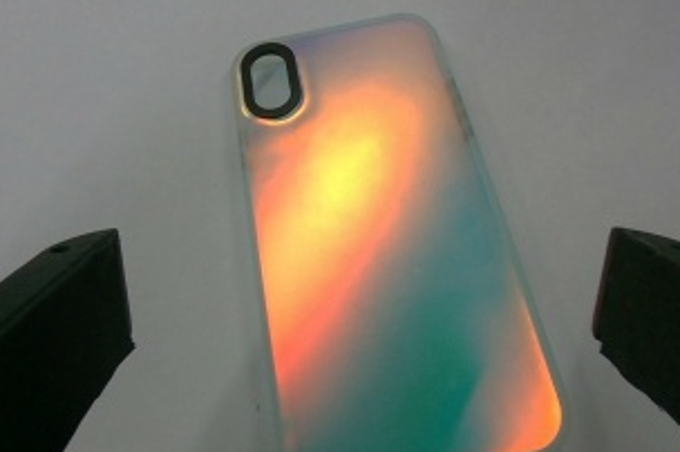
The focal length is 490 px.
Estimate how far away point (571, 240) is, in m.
0.151
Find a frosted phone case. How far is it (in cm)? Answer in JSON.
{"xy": [419, 394], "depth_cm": 13.5}
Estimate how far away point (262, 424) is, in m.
0.135
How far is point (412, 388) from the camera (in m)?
0.136
